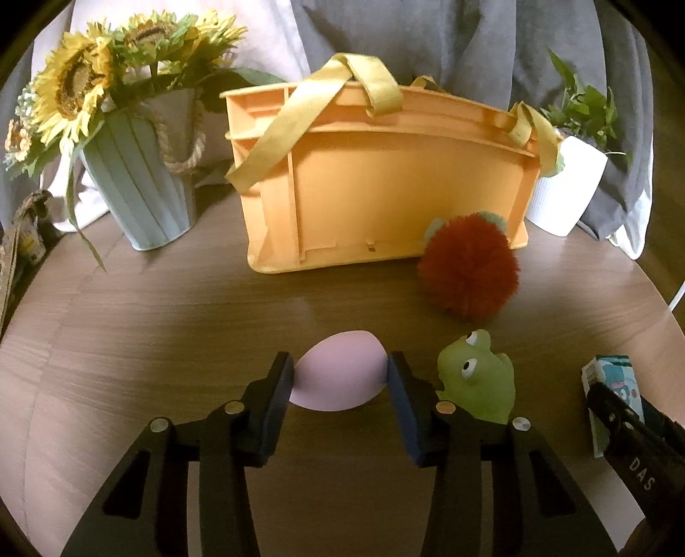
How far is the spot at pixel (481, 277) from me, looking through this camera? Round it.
6 inches

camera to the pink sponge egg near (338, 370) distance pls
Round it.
5 inches

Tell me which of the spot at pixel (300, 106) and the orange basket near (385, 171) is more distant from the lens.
the orange basket near (385, 171)

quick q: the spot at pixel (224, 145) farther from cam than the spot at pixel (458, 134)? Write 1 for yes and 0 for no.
1

